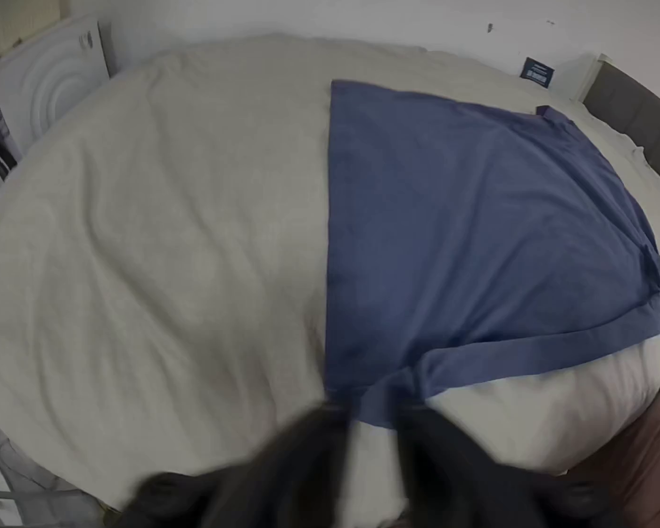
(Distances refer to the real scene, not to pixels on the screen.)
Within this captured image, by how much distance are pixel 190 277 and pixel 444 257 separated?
20.1 centimetres

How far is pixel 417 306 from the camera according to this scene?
0.18 m

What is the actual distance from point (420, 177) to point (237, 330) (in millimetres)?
222

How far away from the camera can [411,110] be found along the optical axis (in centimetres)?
34.0

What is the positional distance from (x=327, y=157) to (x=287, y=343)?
0.638 feet

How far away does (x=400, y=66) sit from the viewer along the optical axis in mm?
502

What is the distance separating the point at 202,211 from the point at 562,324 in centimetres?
34.1

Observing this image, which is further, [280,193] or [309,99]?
[309,99]

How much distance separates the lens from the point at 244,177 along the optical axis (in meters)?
0.25

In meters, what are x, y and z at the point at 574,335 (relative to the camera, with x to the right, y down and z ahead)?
(0.212, 0.063, 0.162)

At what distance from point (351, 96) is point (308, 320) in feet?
1.12

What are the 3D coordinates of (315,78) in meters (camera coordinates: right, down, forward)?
(-0.036, -0.329, 0.407)

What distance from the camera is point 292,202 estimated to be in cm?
23.2

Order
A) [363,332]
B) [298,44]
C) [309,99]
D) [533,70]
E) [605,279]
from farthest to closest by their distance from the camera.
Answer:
[533,70]
[298,44]
[309,99]
[605,279]
[363,332]

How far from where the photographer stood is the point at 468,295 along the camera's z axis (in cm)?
18.7

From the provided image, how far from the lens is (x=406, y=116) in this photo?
1.071 feet

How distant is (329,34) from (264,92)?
2.391 ft

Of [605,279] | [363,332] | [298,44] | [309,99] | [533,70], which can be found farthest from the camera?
[533,70]

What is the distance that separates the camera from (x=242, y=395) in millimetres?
150

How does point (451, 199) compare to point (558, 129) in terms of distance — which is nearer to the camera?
point (451, 199)

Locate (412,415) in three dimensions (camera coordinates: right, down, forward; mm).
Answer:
(26, 49, 75)

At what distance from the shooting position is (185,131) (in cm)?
29.9

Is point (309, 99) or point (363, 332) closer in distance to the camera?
point (363, 332)
